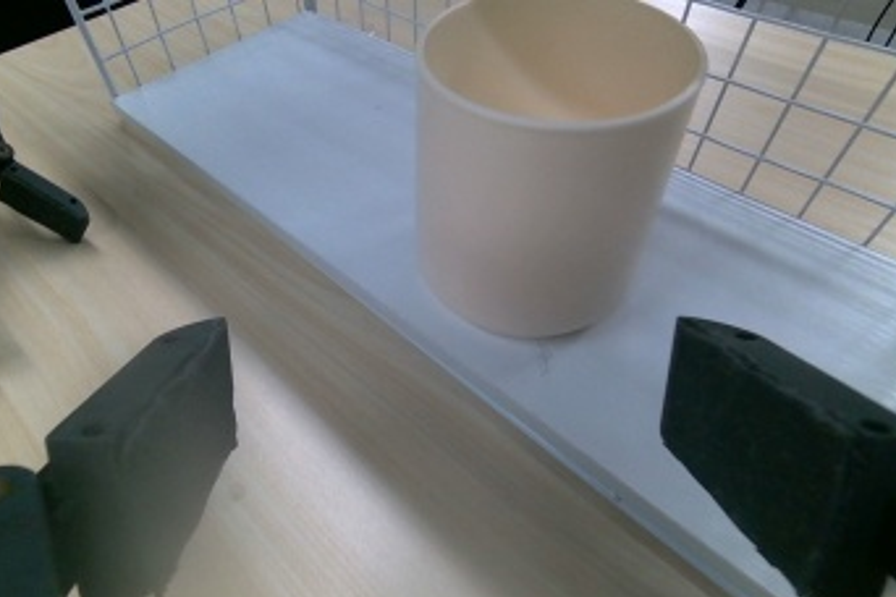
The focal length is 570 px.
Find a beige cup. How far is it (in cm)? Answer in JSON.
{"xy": [556, 158], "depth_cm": 14.4}
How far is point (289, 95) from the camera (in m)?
0.329
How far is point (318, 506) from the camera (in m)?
0.190
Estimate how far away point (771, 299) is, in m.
0.216
